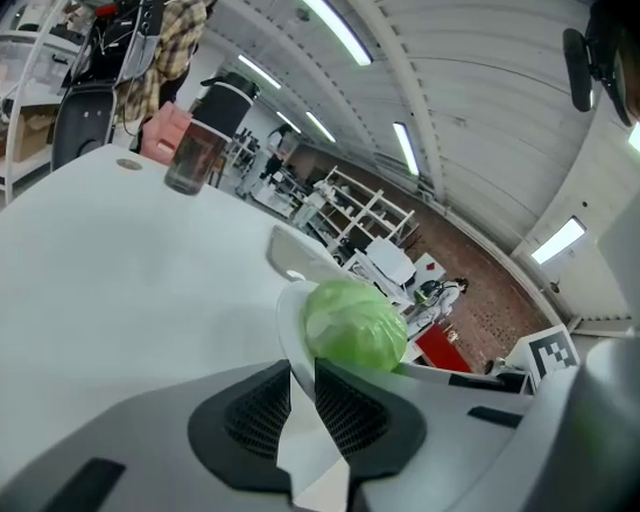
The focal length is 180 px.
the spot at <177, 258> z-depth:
0.18 m
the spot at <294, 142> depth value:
5.70 m
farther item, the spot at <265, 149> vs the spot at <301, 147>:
the spot at <301, 147>
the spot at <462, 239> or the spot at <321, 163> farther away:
the spot at <321, 163>
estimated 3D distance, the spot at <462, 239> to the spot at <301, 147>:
5.85 m
